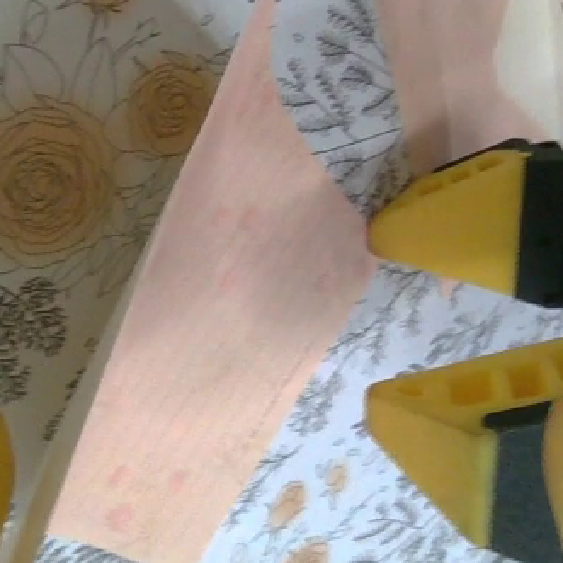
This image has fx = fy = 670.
Quick one: depth of the envelope at pixel column 468, row 9? Roughly is fine. Spell it out. Answer: twenty-seven centimetres
to point at the envelope at pixel column 468, row 9 how must the gripper move in left right and up down
Roughly is fine. Spell it out. Answer: eight centimetres to the right; two centimetres up
